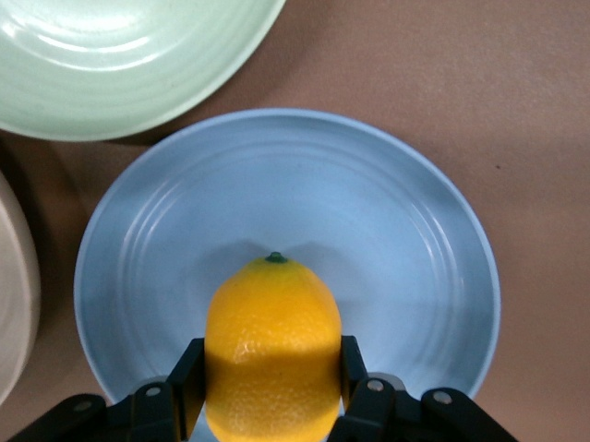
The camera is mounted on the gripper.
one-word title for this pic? Lemon
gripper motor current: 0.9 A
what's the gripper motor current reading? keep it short 0.9 A
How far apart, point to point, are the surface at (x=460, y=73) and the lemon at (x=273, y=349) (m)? 0.139
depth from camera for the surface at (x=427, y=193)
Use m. 0.156
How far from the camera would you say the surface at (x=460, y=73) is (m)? 0.155
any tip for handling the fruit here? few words Grip gently, don't squeeze hard.
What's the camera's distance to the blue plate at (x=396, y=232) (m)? 0.166
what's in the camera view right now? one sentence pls A black gripper is around a yellow lemon over a blue plate, with parts of a green plate and a pale dish on a brown surface.
